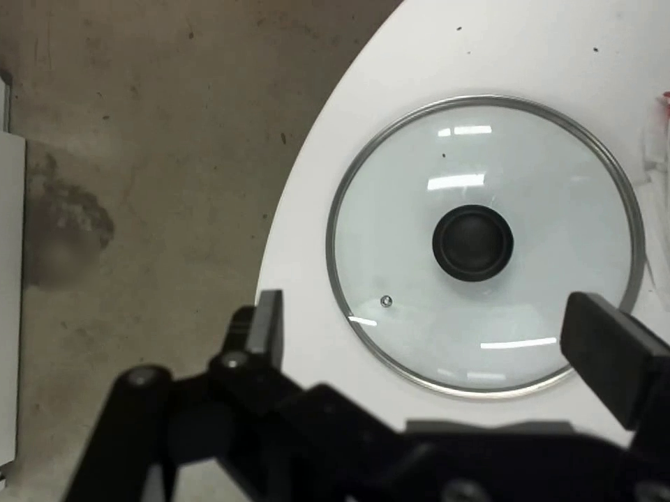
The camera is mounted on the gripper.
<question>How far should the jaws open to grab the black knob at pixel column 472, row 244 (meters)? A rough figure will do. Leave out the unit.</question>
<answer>0.06</answer>
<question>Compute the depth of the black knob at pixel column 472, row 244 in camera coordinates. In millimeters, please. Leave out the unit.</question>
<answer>383</answer>
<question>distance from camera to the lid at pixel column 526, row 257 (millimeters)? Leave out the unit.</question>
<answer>419</answer>
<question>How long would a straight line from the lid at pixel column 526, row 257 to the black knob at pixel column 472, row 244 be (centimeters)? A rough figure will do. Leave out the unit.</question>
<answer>7</answer>
